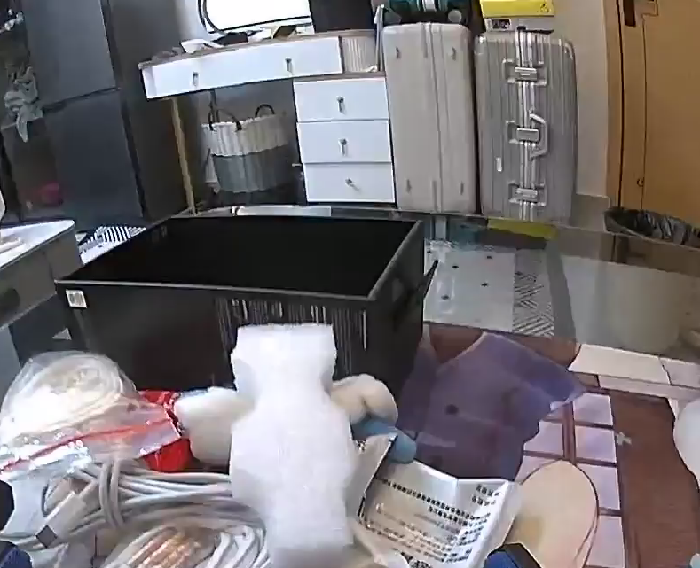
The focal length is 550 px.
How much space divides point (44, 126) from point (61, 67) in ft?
1.206

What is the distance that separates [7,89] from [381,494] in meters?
2.925

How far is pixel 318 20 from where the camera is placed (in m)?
1.868

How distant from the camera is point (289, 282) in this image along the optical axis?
35.5cm

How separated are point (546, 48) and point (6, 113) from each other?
248.2 centimetres

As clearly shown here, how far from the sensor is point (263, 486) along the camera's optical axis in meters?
0.152

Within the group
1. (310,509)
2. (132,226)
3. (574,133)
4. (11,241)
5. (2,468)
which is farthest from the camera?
(132,226)

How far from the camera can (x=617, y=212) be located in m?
1.210

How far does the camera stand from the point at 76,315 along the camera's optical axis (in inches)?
10.55

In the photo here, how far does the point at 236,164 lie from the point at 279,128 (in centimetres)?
22.8

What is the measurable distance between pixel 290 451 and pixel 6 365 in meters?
0.297

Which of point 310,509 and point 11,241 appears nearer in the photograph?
point 310,509

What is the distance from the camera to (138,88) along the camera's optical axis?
213.2 centimetres

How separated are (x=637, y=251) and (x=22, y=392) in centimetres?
56.5

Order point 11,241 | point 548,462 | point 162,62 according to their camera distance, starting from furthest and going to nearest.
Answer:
point 162,62 > point 11,241 > point 548,462

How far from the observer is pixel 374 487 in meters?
0.201

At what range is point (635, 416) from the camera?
0.846 feet

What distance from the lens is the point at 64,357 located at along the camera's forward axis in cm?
23.7

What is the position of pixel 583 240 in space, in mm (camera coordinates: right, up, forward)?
(251, 56, 549)

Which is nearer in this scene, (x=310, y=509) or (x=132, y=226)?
(x=310, y=509)

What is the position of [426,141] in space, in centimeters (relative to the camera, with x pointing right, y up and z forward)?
(27.9, 51.2, 188.5)

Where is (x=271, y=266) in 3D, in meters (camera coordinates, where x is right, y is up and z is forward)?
(-0.050, 0.012, 0.354)

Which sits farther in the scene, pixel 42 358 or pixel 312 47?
pixel 312 47
